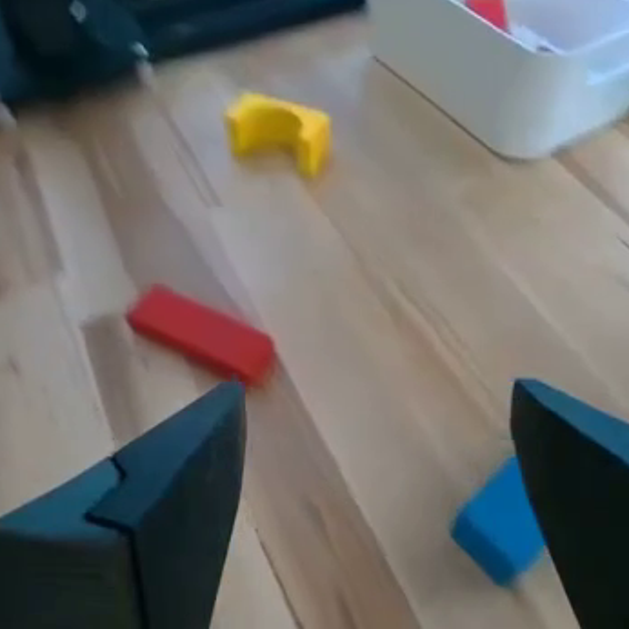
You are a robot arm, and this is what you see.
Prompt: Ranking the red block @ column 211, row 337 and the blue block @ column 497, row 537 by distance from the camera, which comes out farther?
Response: red block

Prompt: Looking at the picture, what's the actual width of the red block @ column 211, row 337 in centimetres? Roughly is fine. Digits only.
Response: 3

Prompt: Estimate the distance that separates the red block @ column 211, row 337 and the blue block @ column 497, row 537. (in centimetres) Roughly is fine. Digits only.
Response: 16

